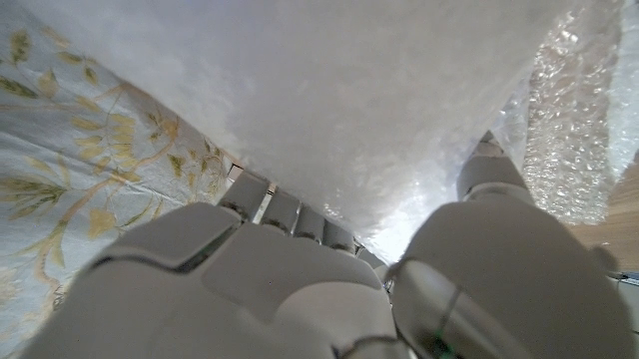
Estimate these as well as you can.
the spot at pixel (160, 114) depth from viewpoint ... 16 in.
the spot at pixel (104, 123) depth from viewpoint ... 13 in.
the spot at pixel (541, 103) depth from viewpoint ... 5 in.
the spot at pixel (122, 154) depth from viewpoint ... 14 in.
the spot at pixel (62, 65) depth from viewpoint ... 11 in.
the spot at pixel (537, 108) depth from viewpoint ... 5 in.
